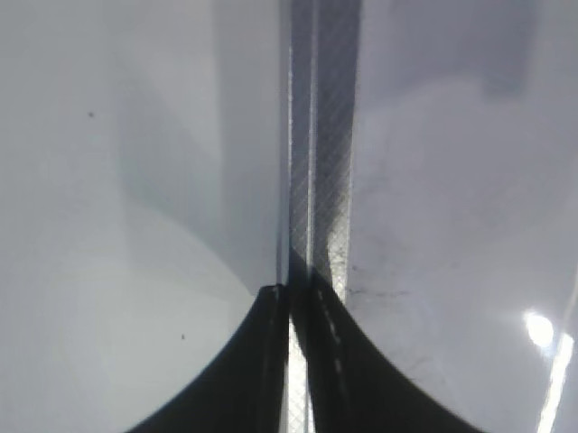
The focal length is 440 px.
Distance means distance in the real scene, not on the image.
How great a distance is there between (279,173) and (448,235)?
50mm

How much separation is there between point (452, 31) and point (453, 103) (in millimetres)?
17

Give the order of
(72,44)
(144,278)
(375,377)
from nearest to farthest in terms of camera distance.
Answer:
(375,377) < (72,44) < (144,278)

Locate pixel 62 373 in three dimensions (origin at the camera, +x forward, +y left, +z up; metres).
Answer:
(0.129, 0.065, -0.049)

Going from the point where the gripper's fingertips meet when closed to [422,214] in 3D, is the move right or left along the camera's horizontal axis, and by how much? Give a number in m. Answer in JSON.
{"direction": "right", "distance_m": 0.033}

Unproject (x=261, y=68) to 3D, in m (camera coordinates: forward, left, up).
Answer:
(0.106, 0.007, 0.032)

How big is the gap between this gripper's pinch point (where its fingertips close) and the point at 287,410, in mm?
37

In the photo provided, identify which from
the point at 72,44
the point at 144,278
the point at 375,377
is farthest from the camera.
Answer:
the point at 144,278

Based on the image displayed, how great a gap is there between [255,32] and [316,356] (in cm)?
7.4

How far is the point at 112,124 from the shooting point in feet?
0.351

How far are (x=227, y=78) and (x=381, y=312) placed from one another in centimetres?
7.8

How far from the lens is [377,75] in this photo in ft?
0.349

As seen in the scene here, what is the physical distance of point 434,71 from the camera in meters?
0.107

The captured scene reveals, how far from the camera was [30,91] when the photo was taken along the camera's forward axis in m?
0.102

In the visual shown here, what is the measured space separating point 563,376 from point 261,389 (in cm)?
12.0

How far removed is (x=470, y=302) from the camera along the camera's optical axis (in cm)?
13.0

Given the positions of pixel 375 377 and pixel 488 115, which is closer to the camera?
pixel 375 377

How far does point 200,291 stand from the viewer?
0.412ft

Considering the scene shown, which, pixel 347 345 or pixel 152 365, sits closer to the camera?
pixel 347 345

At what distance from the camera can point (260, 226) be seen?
12.0 centimetres

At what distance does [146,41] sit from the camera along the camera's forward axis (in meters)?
0.101

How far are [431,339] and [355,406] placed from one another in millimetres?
75

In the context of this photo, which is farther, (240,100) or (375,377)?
(240,100)

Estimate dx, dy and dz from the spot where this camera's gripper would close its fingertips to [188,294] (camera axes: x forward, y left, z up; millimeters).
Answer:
(6, 31, 9)

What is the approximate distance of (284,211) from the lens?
11.9cm

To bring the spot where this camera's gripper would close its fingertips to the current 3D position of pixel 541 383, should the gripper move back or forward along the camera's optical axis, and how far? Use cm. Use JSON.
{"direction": "forward", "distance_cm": 2.4}

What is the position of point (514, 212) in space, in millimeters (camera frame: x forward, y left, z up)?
(122, -61, -3)
